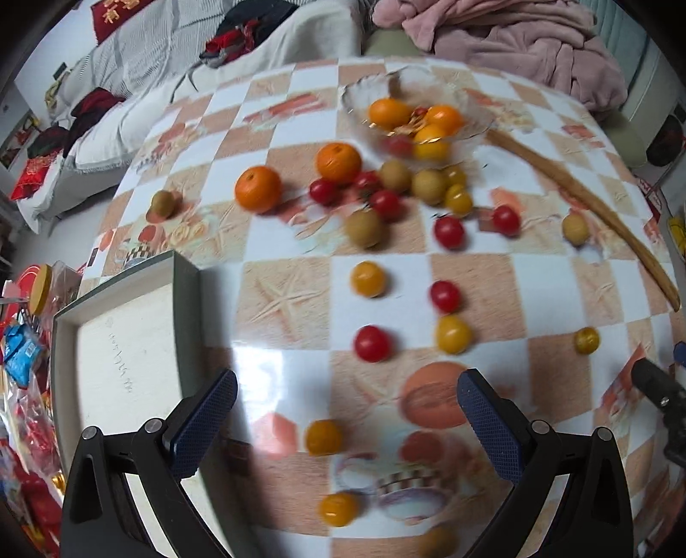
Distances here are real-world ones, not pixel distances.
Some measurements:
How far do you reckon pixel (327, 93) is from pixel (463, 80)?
approximately 19.6 centimeters

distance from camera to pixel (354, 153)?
approximately 18.1 centimeters

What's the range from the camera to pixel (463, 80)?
approximately 25.5 centimeters

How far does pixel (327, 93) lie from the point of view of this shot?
approximately 26.0 centimeters

